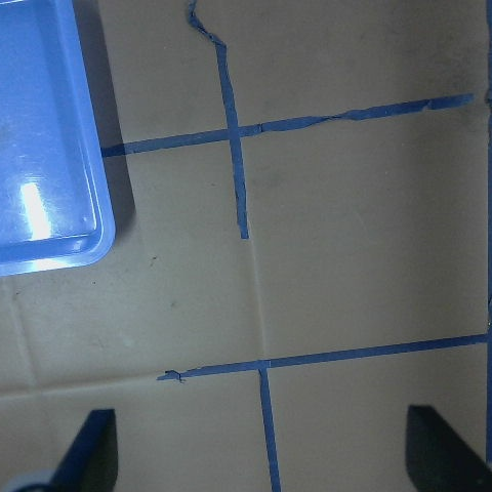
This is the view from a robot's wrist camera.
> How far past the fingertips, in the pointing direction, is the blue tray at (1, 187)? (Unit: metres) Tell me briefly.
That'd be 0.307 m.
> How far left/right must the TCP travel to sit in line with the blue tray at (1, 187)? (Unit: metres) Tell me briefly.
That's 0.228 m left.
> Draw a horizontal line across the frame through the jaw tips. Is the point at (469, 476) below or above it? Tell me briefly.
The point at (469, 476) appears below the jaw tips in the frame.
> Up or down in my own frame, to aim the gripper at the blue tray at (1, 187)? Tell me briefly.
Shift up.
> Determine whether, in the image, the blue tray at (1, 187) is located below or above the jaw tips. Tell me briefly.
The blue tray at (1, 187) appears above the jaw tips in the image.
